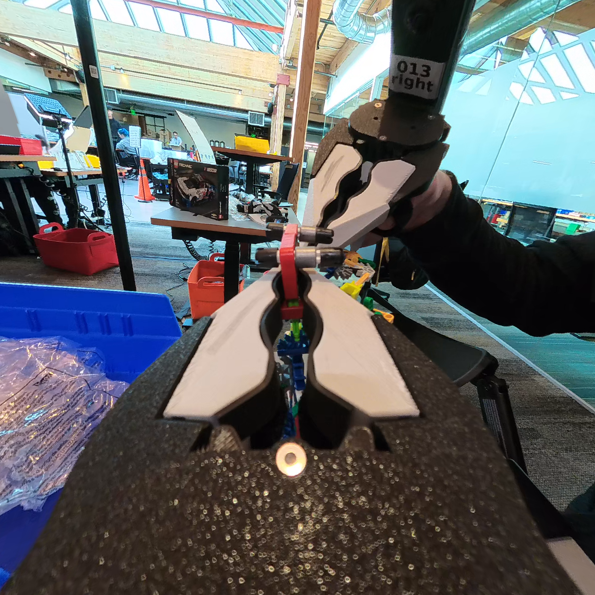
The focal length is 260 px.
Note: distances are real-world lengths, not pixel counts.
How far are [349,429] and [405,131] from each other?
8.36 inches

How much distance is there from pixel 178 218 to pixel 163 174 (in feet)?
14.641

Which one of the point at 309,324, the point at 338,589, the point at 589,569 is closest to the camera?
the point at 338,589

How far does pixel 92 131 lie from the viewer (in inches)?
97.98

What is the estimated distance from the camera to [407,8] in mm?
149

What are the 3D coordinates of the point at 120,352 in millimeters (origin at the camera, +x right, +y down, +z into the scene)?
(-200, 62, 295)

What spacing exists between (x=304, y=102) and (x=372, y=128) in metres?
3.675

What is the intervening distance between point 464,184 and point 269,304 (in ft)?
6.260

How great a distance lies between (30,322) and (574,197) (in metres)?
2.497

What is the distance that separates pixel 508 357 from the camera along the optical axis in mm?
1720

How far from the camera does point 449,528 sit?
0.141ft

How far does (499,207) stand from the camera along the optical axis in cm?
268.9

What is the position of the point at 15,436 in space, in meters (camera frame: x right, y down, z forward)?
(-0.198, 0.097, 0.184)

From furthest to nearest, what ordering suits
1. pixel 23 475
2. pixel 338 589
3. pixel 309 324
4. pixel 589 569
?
1. pixel 589 569
2. pixel 23 475
3. pixel 309 324
4. pixel 338 589

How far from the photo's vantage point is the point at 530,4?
7.851 feet

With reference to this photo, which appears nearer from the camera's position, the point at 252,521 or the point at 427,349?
the point at 252,521

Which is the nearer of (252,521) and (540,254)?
(252,521)

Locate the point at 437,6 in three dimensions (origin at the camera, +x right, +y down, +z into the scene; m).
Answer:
(0.078, -0.162, 0.142)

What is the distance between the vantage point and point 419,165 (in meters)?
0.182

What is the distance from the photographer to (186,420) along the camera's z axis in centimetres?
6.3

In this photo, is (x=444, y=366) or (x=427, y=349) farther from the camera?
(x=427, y=349)

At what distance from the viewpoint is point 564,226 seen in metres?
2.026

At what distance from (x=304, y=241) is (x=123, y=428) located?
118 millimetres
